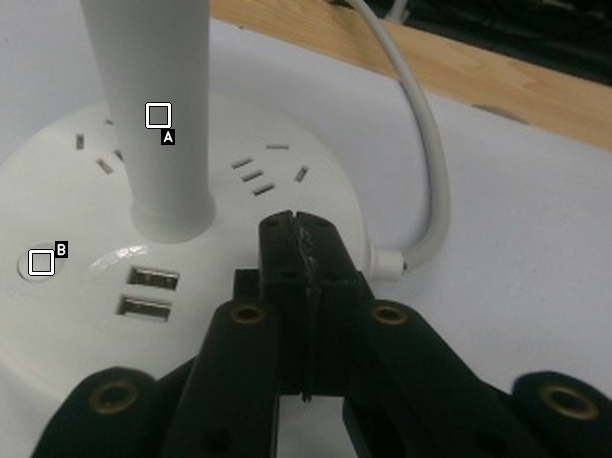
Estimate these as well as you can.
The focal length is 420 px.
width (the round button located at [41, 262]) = 12 millimeters
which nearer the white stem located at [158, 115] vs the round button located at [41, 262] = the white stem
